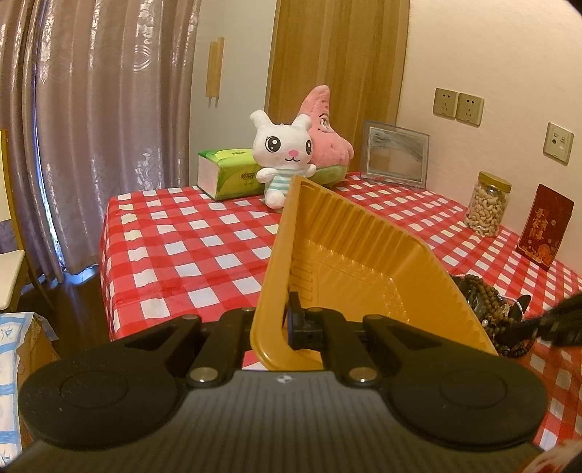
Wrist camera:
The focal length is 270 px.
Question: camera distance: point (220, 226) less than point (471, 420)?
Answer: Nope.

Question: Which is nearer to the camera, would you say: point (461, 152) or point (433, 270)?
Answer: Point (433, 270).

Question: From this vantage point, how far off is point (451, 92)?
Answer: About 25.3 inches.

